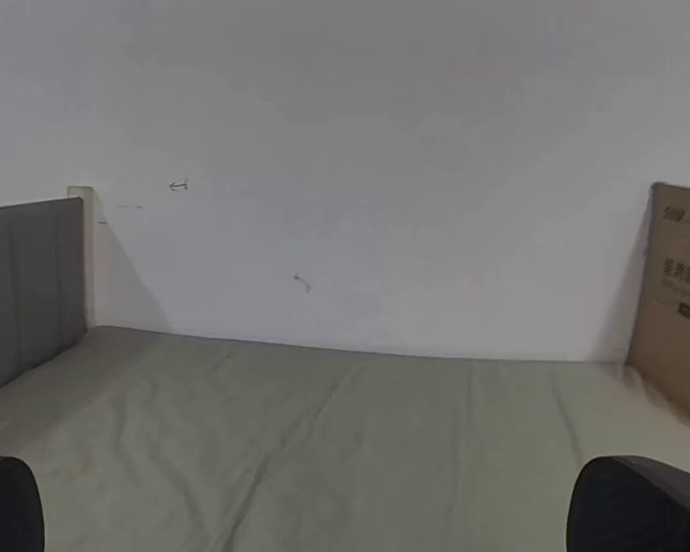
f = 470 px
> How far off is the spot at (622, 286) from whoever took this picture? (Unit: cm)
I'd say 116.0 cm.
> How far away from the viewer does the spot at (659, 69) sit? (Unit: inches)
Roughly 40.4 in from the viewpoint.
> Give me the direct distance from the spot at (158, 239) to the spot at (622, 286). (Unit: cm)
It comes to 124.7 cm.
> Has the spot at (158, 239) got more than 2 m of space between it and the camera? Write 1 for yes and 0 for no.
0
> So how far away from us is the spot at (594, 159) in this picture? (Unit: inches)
43.0 in or so.
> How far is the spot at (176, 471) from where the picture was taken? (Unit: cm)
Around 64.0 cm.
